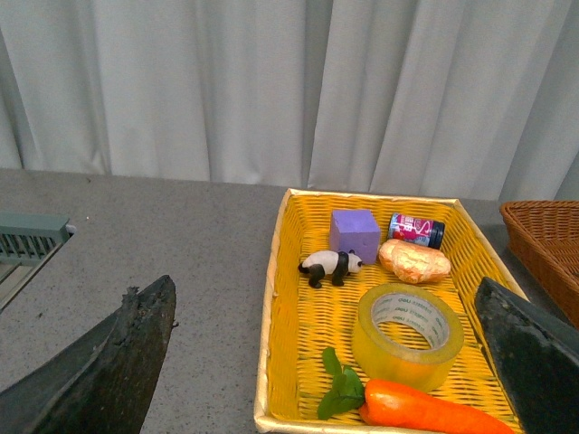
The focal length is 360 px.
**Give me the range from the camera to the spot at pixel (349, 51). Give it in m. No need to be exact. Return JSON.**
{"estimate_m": 0.58}

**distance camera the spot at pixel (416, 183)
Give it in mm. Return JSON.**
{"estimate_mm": 718}

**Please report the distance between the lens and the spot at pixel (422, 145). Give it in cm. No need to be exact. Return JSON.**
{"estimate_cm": 67}

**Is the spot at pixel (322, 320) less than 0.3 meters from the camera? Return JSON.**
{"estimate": false}

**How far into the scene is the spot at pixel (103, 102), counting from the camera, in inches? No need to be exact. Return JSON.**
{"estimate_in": 26}

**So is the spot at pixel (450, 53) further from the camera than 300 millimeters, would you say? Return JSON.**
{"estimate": true}

